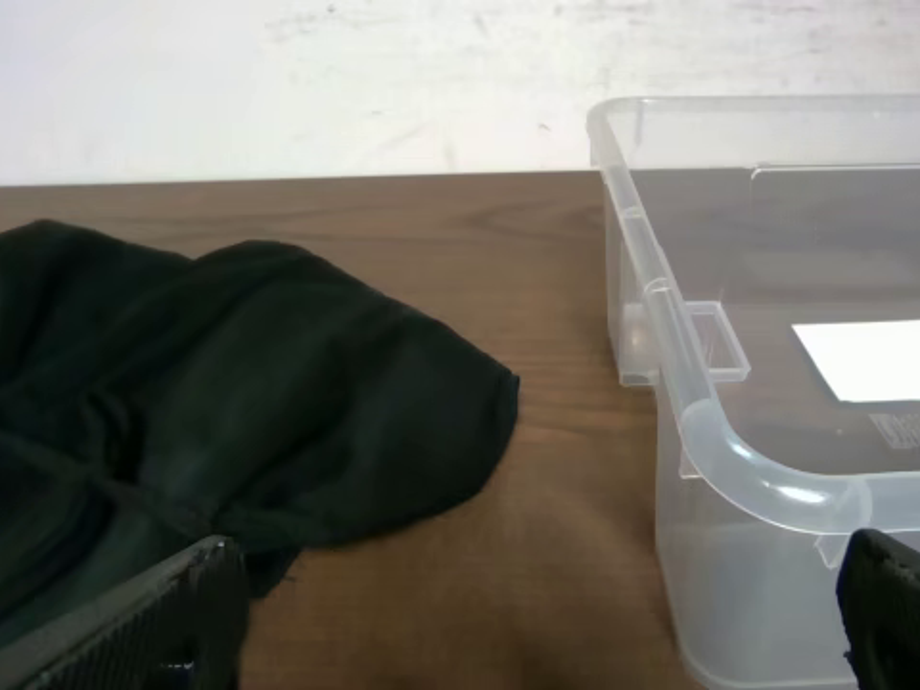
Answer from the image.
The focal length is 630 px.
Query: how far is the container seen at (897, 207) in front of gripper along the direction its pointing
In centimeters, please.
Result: 31.4 centimetres
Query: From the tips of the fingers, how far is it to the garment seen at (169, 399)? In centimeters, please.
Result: 23.9 centimetres
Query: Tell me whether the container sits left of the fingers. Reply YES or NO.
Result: NO
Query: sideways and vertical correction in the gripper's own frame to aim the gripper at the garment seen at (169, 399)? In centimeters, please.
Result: left 15.9 centimetres and down 7.0 centimetres
